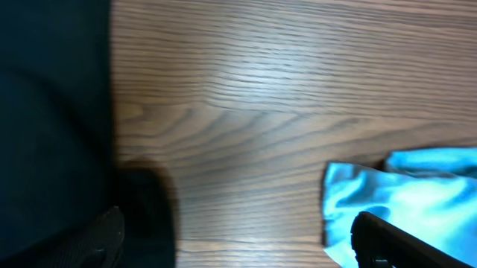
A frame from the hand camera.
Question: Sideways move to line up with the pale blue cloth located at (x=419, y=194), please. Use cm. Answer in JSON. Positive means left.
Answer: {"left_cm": -17}

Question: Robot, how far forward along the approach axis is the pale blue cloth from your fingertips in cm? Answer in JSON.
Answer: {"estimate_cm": 11}

